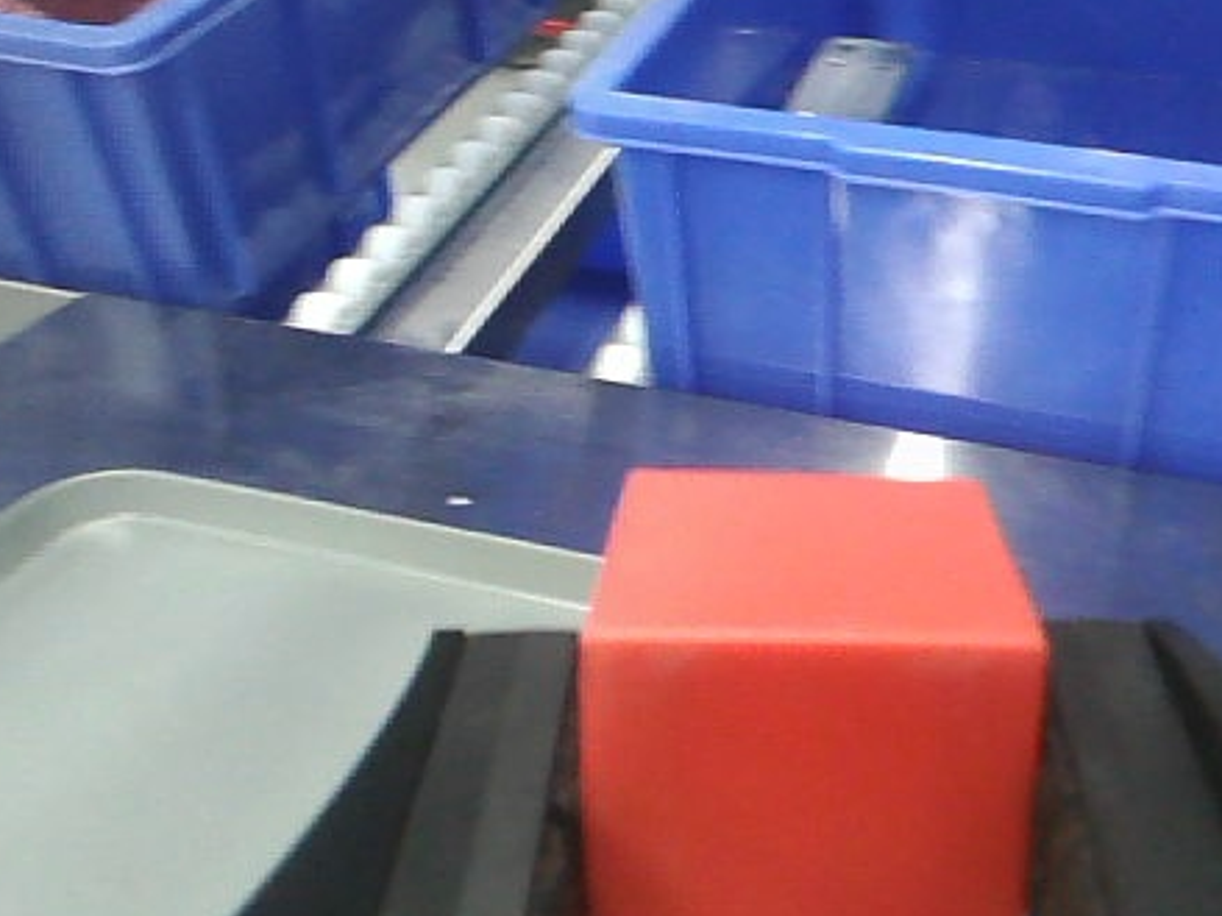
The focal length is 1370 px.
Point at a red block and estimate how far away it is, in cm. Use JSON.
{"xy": [808, 739], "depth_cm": 10.2}
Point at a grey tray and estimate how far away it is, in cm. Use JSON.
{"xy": [135, 700], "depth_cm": 42.2}
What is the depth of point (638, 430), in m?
0.572
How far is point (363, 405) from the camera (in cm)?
57.4
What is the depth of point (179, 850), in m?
0.376
